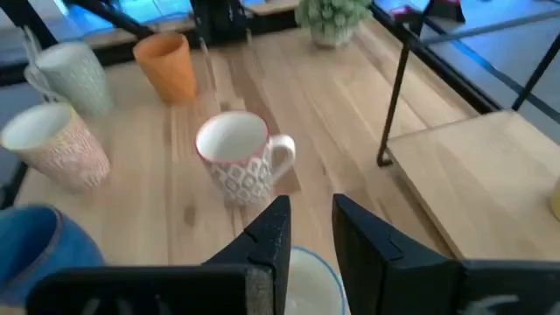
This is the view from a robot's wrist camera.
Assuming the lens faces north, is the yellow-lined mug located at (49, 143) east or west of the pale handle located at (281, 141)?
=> west
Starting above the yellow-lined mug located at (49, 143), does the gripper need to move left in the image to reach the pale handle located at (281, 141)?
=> no
